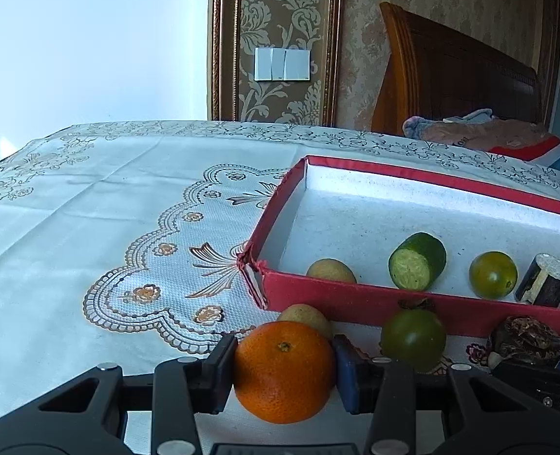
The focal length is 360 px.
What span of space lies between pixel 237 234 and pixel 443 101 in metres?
1.295

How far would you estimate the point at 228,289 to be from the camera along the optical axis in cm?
22.4

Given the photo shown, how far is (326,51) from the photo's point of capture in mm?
984

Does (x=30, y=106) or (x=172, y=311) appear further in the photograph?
(x=30, y=106)

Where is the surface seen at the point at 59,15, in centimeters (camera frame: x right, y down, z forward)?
(-49.5, -49.1, 61.1)

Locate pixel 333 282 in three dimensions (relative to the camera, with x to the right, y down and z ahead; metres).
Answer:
(0.027, 0.027, 0.182)

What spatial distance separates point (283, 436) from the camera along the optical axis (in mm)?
136

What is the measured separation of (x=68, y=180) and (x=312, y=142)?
0.342 meters

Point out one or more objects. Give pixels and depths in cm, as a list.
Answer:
- tablecloth (92, 203): 32.6 cm
- red tray (458, 315): 17.8 cm

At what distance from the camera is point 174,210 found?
31.6 centimetres

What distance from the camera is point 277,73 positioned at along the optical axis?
922 millimetres

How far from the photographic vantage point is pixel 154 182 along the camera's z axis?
1.220 ft

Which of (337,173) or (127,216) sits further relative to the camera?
(337,173)

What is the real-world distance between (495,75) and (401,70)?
0.890m

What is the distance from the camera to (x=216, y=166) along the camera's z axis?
0.423 m

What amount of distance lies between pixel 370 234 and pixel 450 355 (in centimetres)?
13.2

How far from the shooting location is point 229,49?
0.815 metres

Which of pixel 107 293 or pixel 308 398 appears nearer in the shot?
pixel 308 398
